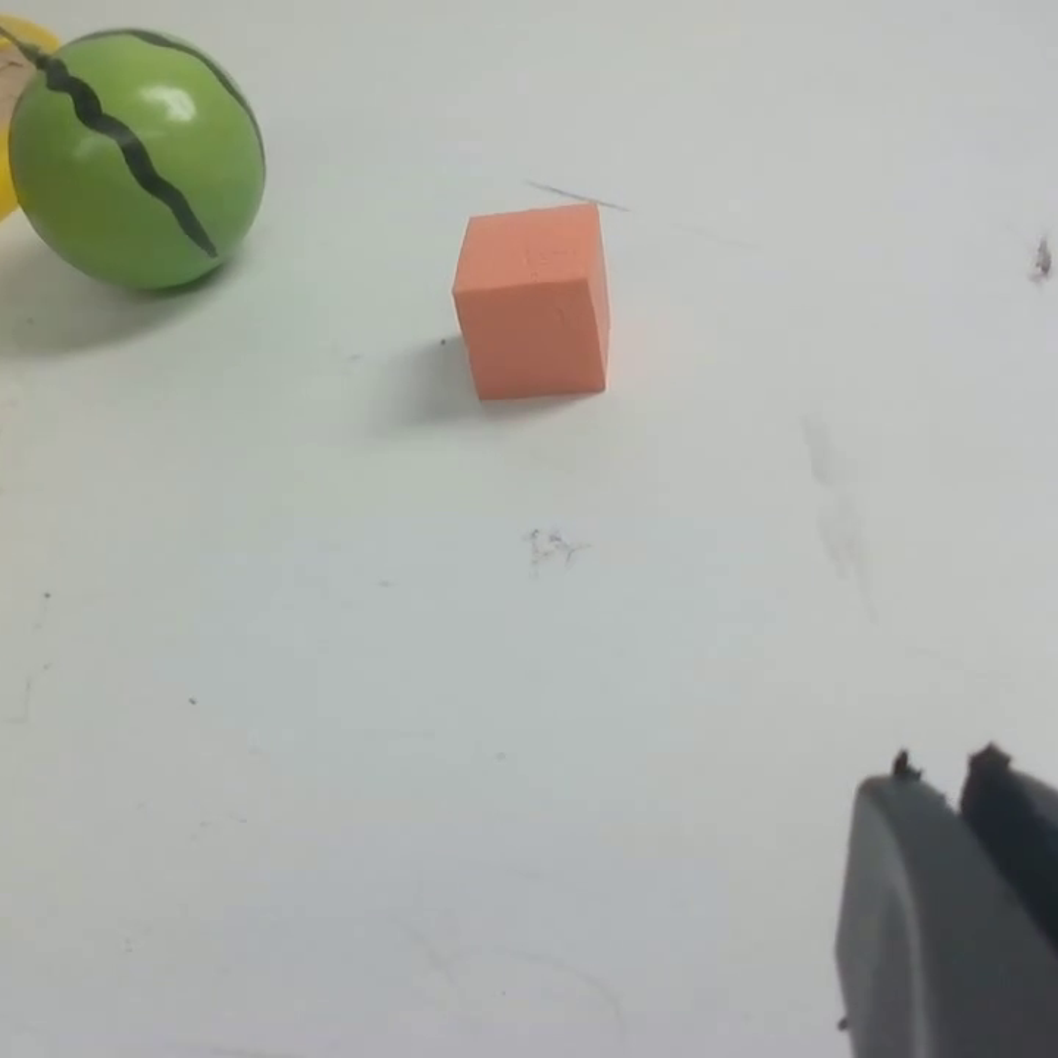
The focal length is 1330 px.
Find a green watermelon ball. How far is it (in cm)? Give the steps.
Position in the image: (135, 141)
Edge pixels: (60, 256), (214, 63)
Size in pixels = √((214 - 60)² + (256 - 63)²) = 247 px
True size ≈ 7.1 cm
Depth = focal length · true size / size in pixels = 1330 · 7.1 / 247 = 38.2 cm
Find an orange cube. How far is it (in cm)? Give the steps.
Position in the image: (528, 281)
Edge pixels: (521, 212), (541, 396)
Size in pixels = √((541 - 521)² + (396 - 212)²) = 185 px
True size ≈ 4.6 cm
Depth = focal length · true size / size in pixels = 1330 · 4.6 / 185 = 33.1 cm
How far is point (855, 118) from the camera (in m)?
0.394
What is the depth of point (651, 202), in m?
0.390
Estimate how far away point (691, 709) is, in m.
0.263
